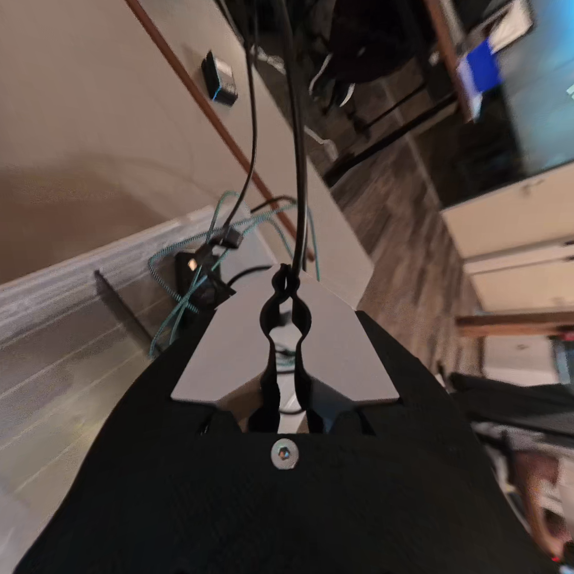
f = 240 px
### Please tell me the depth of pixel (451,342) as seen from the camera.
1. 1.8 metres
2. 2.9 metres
2. 2.9 metres

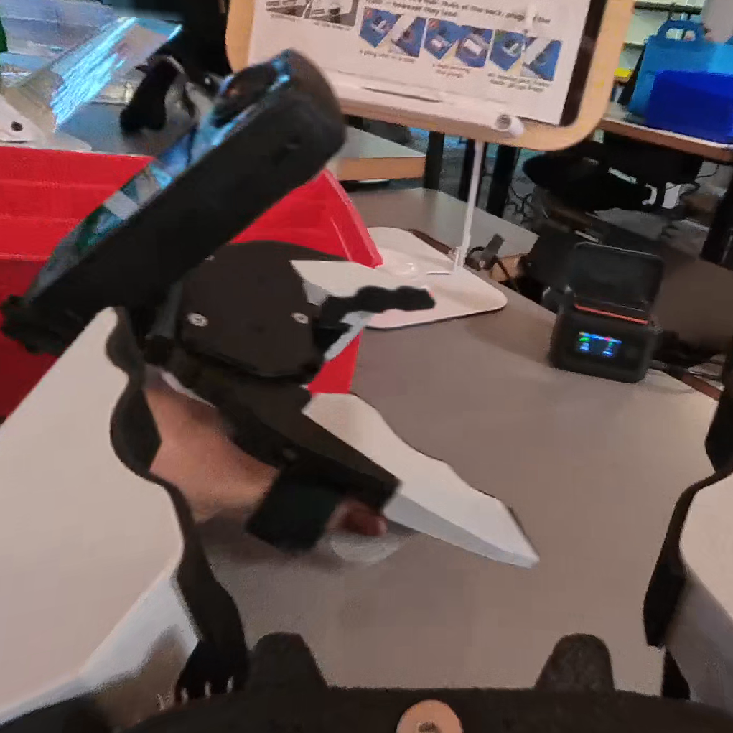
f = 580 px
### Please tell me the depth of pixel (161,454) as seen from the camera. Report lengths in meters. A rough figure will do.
0.2 metres

